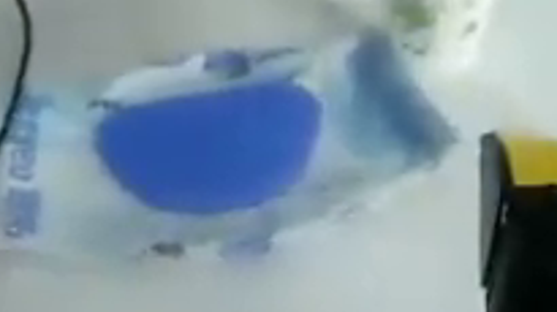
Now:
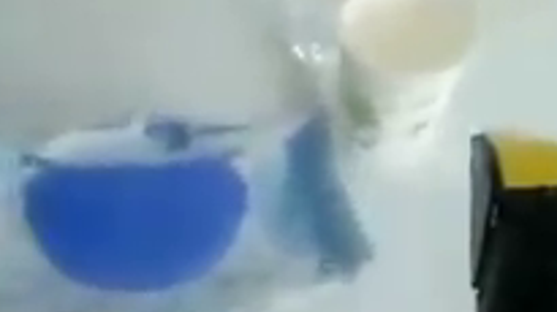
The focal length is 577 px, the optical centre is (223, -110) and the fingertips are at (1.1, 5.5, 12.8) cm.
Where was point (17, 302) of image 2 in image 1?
[106, 240]
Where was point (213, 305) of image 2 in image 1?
[311, 211]
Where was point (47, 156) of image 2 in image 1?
[112, 97]
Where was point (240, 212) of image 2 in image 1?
[315, 124]
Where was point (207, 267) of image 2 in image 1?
[292, 178]
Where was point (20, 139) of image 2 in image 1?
[81, 86]
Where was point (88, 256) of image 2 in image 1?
[171, 185]
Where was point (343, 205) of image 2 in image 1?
[417, 99]
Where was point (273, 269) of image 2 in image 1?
[361, 169]
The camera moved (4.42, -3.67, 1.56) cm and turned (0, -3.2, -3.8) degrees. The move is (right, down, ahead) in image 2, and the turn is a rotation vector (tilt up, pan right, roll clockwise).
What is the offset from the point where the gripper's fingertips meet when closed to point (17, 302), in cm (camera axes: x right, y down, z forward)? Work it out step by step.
In image 1: (106, 240)
Lens distortion: too large to triangulate
Estimated depth ~ 19.5 cm
Right of the camera ~ -9.1 cm
Down from the camera ~ 18.3 cm
From the fingertips = (right, down, depth) - fingertips = (-9.1, 18.3, 19.5) - (1.1, 5.5, 12.8) = (-10.2, 12.8, 6.7) cm
Between the fingers? no
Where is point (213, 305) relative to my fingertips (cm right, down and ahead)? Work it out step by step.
In image 1: (311, 211)
Lens distortion: too large to triangulate
Estimated depth ~ 19.7 cm
Right of the camera ~ -0.4 cm
Down from the camera ~ 17.5 cm
From the fingertips = (right, down, depth) - fingertips = (-0.4, 17.5, 19.7) - (1.1, 5.5, 12.8) = (-1.5, 12.0, 6.9) cm
Between the fingers? no
